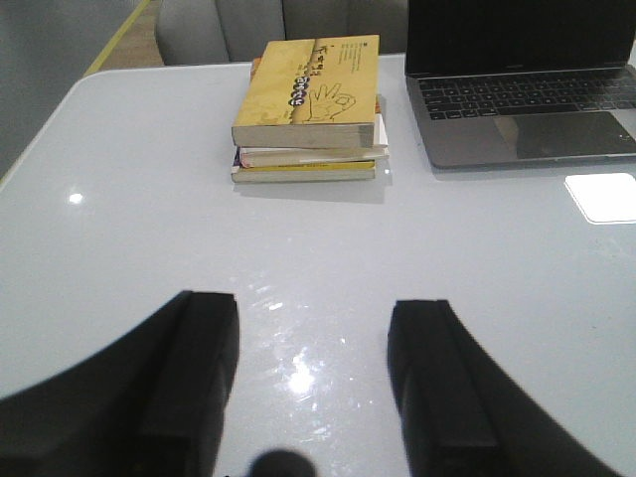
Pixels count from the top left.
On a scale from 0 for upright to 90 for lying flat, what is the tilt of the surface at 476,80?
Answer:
90 degrees
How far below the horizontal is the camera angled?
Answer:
44 degrees
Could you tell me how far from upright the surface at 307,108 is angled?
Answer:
87 degrees
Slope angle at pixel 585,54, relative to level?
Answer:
82 degrees
